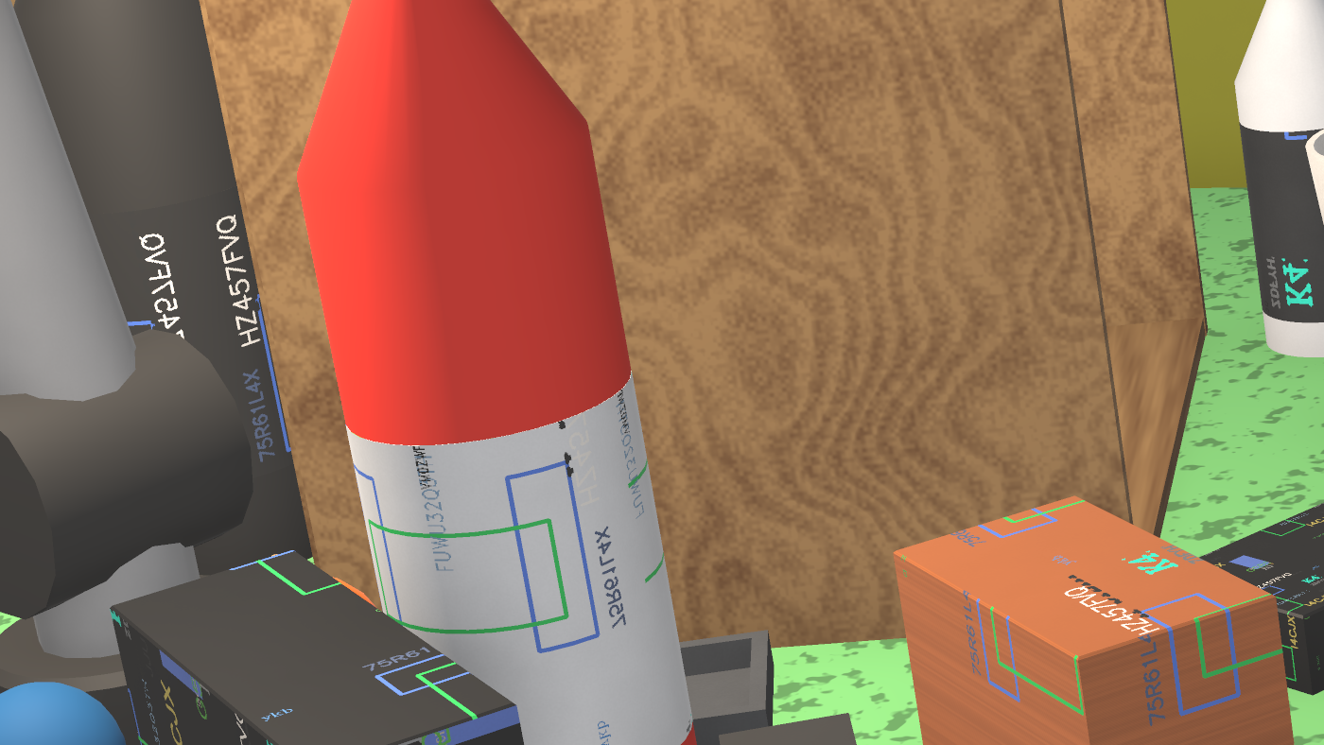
<question>Roughly how far is pixel (329,563) from pixel (757,241) in the actual scene, in meters?</question>
<answer>about 0.20 m</answer>
<question>Checking: how far is pixel (1239,575) from my camera right now, in meters?</question>
<answer>about 1.25 m</answer>
<question>Estimate the camera's range to pixel (757,241). Use meters.</question>
<answer>about 1.29 m</answer>
<question>dist pixel (354,46) to pixel (145,237), in meters?</question>
<answer>about 0.38 m</answer>
<question>Which sits closer to the camera, pixel (1065,714) or pixel (329,563), in this frame?</question>
<answer>pixel (1065,714)</answer>
<question>Which is more close to camera, pixel (145,237) or pixel (555,554)?</question>
<answer>pixel (555,554)</answer>
